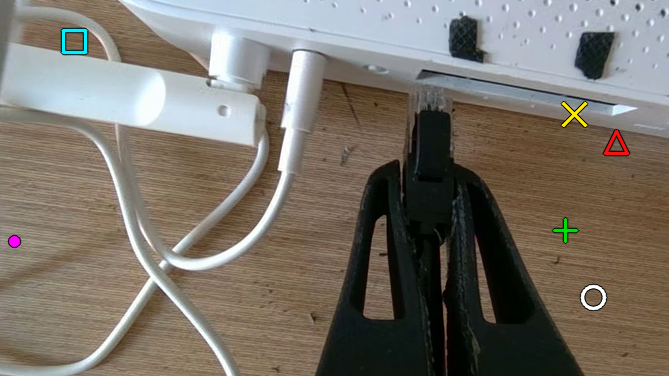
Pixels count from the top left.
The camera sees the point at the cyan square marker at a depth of 164 millimeters.
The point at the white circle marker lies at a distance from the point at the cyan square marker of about 197 millimeters.
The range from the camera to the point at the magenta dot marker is 164 millimeters.
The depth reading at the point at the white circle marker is 161 millimeters.
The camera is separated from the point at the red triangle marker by 163 millimeters.
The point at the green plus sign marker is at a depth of 162 millimeters.
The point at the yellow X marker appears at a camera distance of 150 millimeters.
